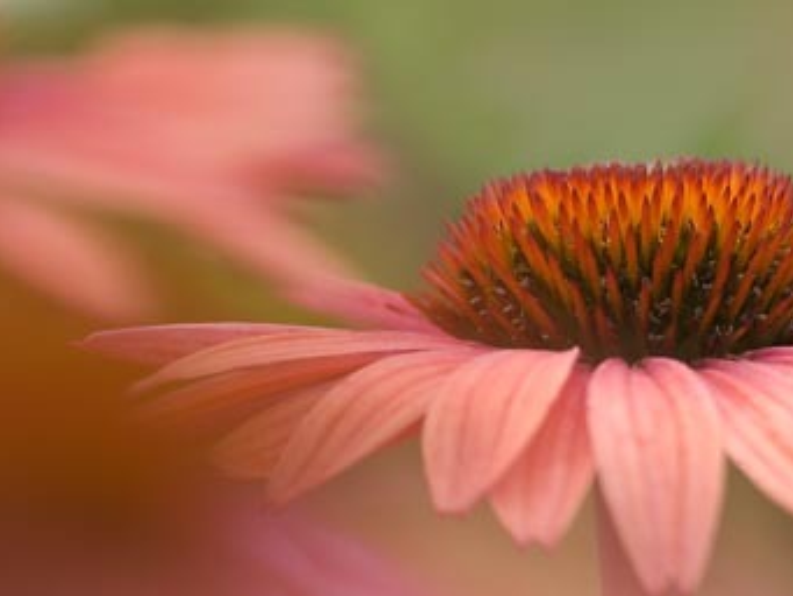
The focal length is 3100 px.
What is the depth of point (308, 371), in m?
0.233
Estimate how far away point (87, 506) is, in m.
0.142
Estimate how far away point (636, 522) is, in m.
0.196
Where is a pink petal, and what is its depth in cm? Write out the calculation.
Pixel: (291, 350)
Endpoints: (138, 385), (461, 343)
Size in the image = sqrt((461 - 138)^2 + (385 - 343)^2) = 326 px
Real size: about 2.4 cm
Distance from the camera = focal length * real size / size in the image = 3100 * 2.4 / 326 = 22.8 cm
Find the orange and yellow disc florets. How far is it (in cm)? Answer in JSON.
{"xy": [636, 264], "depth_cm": 27.3}
